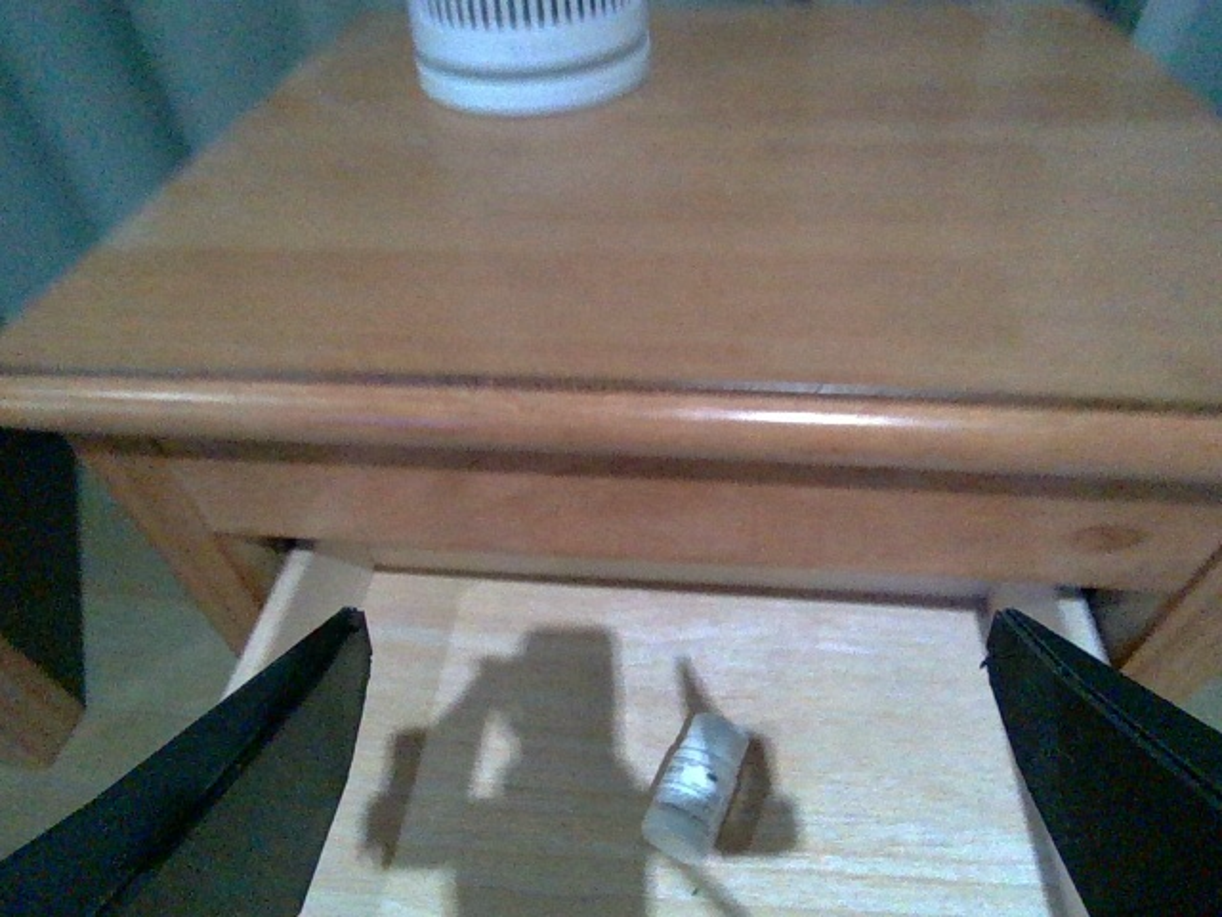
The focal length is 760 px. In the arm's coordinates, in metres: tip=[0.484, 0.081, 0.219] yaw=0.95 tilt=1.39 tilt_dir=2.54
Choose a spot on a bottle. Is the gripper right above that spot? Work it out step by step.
Bottle: pixel (697, 784)
Going straight down, the gripper lands at: (679, 833)
Error right in the image ≈ 0.010 m
Error up in the image ≈ 0.091 m
Image right, in the arm's axes = (cos(yaw), sin(yaw)) = (cos(0.95), sin(0.95)) = (0.582, 0.813)
Image up, in the arm's axes = (-sin(yaw), cos(yaw)) = (-0.813, 0.582)
Move = error right × image right + error up × image up = 0.010 × (0.582, 0.813) + 0.091 × (-0.813, 0.582) = (-0.068, 0.061) m
New position = tip + move = (0.484, 0.081) + (-0.068, 0.061) = (0.416, 0.142) m
Length of the move = √((-0.068)² + 0.061²) = 0.091 m
Lined up (within 0.02 m)? 0.091 ≥ 0.02, so no
